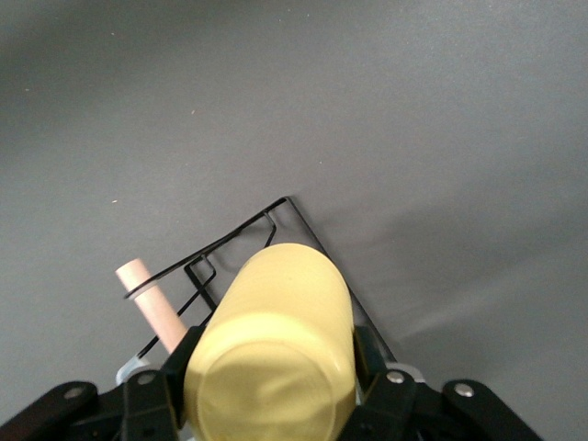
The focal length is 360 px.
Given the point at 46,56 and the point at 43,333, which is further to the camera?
the point at 43,333

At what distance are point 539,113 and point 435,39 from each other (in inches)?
4.43

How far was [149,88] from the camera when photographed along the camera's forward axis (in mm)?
354

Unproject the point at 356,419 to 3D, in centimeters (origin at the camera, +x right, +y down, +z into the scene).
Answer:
(1.5, 4.9, 8.7)

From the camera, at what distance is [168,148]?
1.178 feet

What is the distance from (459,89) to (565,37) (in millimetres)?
92

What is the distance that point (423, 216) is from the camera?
1.102 ft

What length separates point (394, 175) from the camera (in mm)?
334

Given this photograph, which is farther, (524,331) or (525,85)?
(524,331)

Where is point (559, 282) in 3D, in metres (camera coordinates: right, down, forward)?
(0.245, 0.056, 0.327)

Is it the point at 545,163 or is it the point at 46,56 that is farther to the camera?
the point at 46,56

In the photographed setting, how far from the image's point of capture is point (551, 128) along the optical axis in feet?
1.022

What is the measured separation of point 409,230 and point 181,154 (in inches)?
9.33

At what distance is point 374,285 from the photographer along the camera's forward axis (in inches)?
13.78

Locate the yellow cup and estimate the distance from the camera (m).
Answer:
(276, 341), 0.117 m

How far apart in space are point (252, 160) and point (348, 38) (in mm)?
144

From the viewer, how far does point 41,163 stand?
0.379 m

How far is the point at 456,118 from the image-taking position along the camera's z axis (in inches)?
12.63
